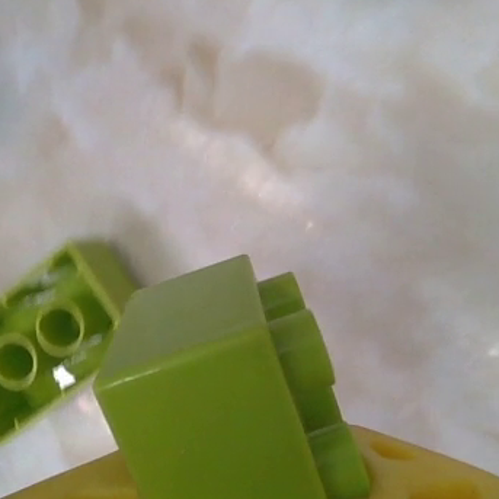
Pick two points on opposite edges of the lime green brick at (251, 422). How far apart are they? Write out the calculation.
Actual span ≈ 2.5 cm
Opposite edges: (129, 463), (333, 395)
Apparent span = √((333 - 129)² + (463 - 395)²) = 215 px
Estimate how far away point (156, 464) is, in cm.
6.1
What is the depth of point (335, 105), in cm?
15.0
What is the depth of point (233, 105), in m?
0.155
